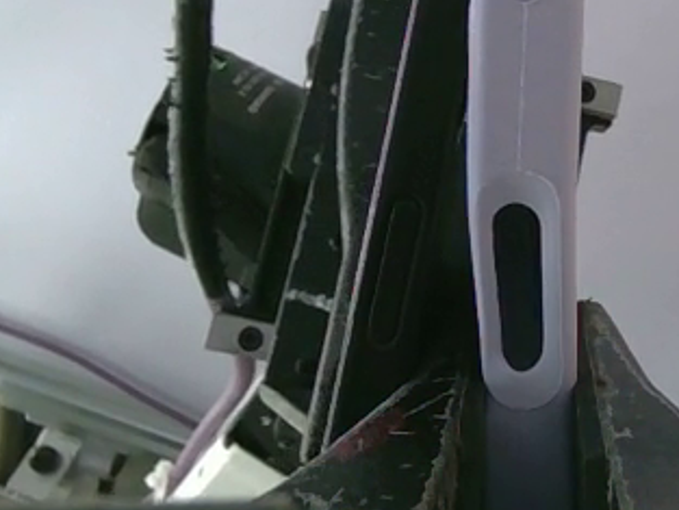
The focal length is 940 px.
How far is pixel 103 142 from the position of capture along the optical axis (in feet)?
2.543

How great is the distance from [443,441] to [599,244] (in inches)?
23.88

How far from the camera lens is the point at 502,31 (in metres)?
0.096

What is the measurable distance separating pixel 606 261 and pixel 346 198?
0.520 m

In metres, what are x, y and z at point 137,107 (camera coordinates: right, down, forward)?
(-0.146, -0.112, 0.752)

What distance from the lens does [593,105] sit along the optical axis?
222 millimetres

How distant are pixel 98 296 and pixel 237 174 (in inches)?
21.90

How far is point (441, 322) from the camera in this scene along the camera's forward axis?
149 mm

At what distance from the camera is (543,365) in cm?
10.3

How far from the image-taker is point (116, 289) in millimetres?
830

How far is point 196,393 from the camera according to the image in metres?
0.847

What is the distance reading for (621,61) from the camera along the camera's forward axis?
0.611 m

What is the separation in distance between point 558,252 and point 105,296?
76.5cm

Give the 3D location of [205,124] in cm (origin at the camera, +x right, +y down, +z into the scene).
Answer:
(-3.9, -4.0, 30.2)

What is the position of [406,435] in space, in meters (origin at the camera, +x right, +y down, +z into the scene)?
(0.007, 0.017, 0.093)

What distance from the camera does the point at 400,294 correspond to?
0.149 meters
